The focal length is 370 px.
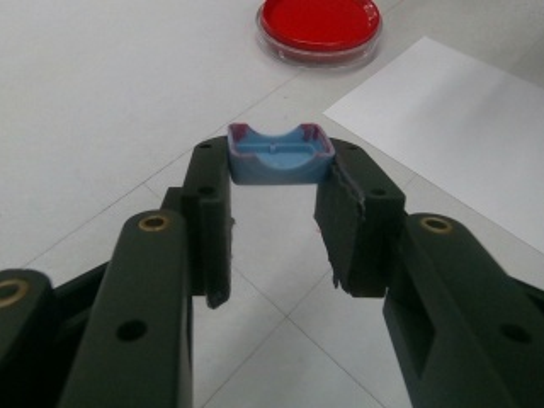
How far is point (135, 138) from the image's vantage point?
191 millimetres

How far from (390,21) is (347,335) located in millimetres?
221

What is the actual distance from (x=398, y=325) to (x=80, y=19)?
0.943 ft

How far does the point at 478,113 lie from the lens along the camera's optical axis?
210 mm

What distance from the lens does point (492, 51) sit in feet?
0.80

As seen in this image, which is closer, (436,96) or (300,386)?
(300,386)

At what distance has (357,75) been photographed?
8.86 inches

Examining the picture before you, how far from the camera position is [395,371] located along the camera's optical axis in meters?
0.13

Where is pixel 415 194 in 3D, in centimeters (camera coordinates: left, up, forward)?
(-6.7, 0.4, 17.6)

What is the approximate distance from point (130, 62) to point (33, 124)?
7.1cm

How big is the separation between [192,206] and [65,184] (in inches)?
5.04

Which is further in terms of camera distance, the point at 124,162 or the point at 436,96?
the point at 436,96

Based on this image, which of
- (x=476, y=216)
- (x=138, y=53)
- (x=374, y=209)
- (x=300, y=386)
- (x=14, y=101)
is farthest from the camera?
(x=138, y=53)

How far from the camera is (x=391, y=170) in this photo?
0.18 meters

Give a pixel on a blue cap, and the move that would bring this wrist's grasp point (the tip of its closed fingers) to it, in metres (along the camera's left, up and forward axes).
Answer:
(281, 155), offset (-0.004, 0.006, -0.024)

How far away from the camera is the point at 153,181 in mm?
176

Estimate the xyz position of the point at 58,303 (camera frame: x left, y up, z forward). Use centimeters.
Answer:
(3.8, -1.8, 6.3)

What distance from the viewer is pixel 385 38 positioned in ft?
0.82
